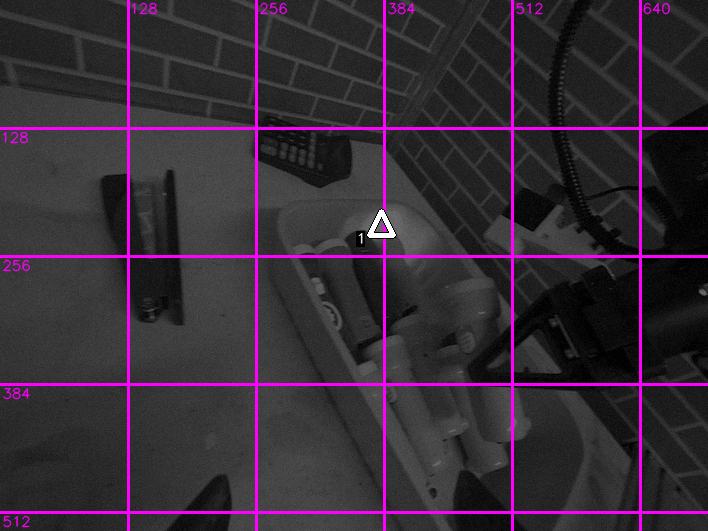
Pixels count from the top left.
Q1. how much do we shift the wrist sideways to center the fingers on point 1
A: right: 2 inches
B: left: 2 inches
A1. A

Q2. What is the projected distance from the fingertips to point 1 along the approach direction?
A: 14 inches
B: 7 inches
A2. A

